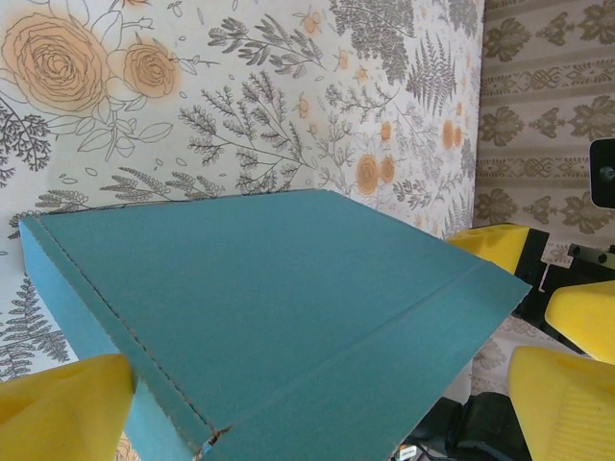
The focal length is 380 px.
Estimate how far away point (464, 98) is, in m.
0.555
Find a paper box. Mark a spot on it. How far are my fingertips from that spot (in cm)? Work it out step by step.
Where the fingertips would meet: at (318, 368), depth ≈ 9.4 cm
Paper box: at (288, 288), depth ≈ 14.3 cm
Ahead = object depth - fingertip depth = 14.3 - 9.4 = 4.9 cm
Right of the fingertips ≈ -1.0 cm
Down from the fingertips ≈ -1.2 cm
Total distance = √(ahead² + right² + down²) = √(4.9² + (-1.0)² + (-1.2)²) = 5.1 cm
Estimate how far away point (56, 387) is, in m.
0.074
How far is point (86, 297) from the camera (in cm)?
11.4
